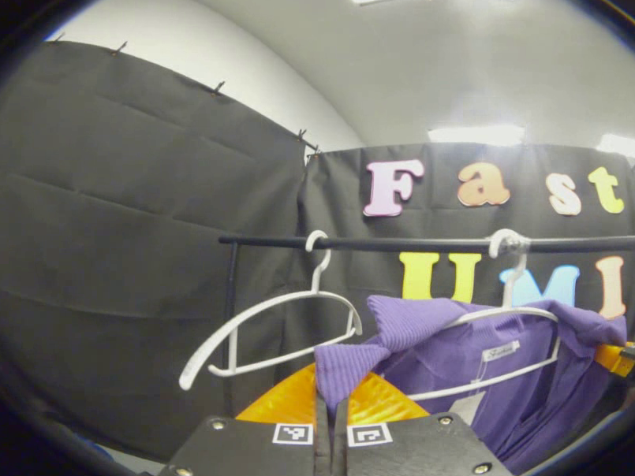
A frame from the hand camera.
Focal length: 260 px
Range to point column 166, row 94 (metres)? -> 0.725 m
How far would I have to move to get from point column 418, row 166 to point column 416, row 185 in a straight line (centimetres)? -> 11.6 cm
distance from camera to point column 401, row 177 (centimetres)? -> 111.1 cm
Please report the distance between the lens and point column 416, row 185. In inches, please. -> 42.3 in
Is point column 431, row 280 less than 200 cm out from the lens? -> yes
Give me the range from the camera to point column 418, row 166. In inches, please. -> 42.8 in
